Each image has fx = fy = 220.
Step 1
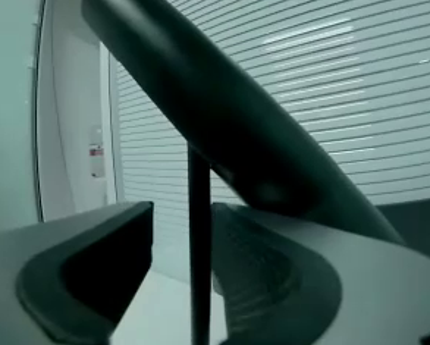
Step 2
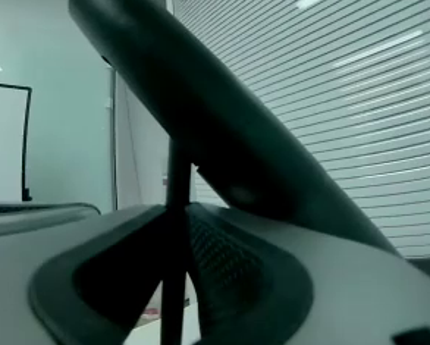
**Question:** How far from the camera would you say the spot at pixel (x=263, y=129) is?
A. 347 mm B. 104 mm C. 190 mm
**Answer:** B. 104 mm

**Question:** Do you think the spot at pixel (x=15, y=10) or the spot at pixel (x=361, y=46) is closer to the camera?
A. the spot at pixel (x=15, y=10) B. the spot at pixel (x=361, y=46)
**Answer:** B. the spot at pixel (x=361, y=46)

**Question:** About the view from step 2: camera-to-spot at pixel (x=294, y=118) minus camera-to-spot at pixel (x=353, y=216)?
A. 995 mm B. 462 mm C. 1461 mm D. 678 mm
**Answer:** B. 462 mm

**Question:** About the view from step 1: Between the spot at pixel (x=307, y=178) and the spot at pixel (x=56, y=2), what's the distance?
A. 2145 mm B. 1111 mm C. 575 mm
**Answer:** A. 2145 mm

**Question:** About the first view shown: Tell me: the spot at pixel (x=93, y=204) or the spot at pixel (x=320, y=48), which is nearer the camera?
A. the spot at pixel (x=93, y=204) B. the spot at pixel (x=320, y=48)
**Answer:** B. the spot at pixel (x=320, y=48)

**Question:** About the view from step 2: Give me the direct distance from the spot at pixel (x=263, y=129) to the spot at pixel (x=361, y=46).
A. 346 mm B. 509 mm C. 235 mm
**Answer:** B. 509 mm

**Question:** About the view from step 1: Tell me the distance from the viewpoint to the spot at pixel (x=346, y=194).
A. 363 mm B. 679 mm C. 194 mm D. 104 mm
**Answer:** D. 104 mm

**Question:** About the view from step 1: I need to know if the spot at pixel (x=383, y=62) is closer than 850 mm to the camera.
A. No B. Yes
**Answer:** B. Yes

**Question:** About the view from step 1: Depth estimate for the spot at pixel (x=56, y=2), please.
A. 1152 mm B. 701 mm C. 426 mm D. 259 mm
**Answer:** A. 1152 mm

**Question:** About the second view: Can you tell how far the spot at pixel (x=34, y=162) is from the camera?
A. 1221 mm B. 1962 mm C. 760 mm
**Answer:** A. 1221 mm

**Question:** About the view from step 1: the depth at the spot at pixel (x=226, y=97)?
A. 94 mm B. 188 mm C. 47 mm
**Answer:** A. 94 mm

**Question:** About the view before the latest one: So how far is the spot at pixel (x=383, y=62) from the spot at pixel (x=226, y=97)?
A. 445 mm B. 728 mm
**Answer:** A. 445 mm

